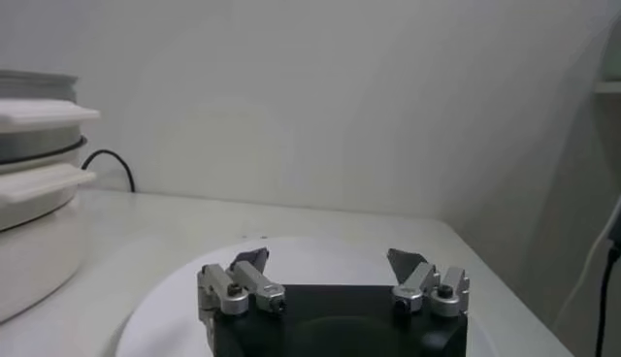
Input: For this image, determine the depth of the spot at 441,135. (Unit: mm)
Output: 592 millimeters
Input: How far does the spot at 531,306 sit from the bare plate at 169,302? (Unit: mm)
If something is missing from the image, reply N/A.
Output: 747 millimeters
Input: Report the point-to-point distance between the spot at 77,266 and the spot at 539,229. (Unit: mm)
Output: 782 millimeters
